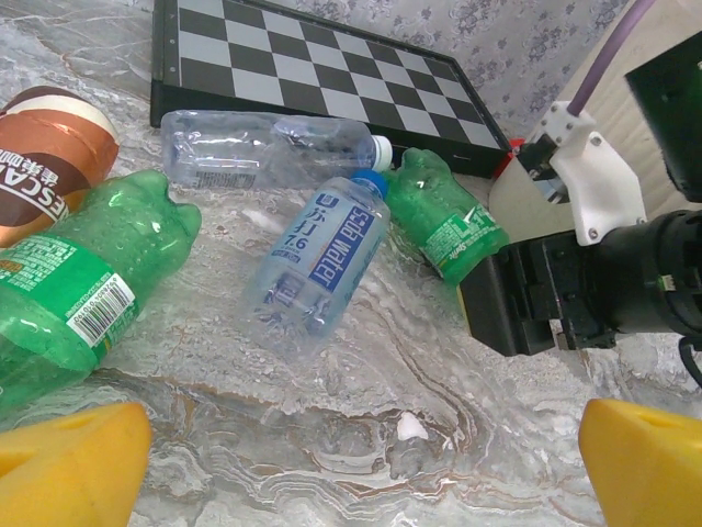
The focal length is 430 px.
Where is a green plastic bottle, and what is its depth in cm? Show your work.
Pixel: (79, 279)
Edges: (25, 238), (122, 332)
Span in pixels = √((122 - 25)² + (332 - 238)²) = 135 px
Real span ≈ 5.9 cm
Depth = focal length · real span / span in pixels = 430 · 5.9 / 135 = 18.8 cm
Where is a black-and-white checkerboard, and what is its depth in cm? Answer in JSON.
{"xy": [267, 57], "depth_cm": 38.6}
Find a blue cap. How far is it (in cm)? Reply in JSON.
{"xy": [366, 175], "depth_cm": 33.8}
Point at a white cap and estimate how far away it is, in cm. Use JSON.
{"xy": [384, 148], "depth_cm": 36.6}
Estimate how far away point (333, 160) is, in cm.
33.5
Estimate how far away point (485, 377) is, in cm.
31.9
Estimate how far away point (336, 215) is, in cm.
27.5
